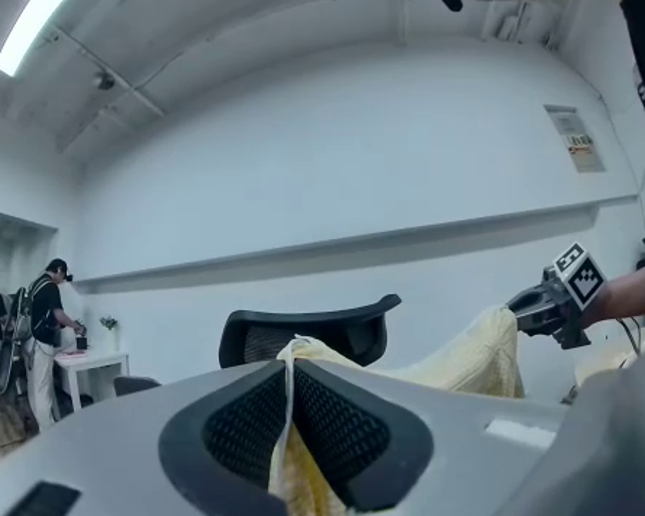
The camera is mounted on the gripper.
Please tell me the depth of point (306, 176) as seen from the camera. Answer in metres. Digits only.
1.26
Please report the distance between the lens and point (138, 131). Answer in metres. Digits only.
1.68
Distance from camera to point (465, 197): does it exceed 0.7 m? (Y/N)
Y
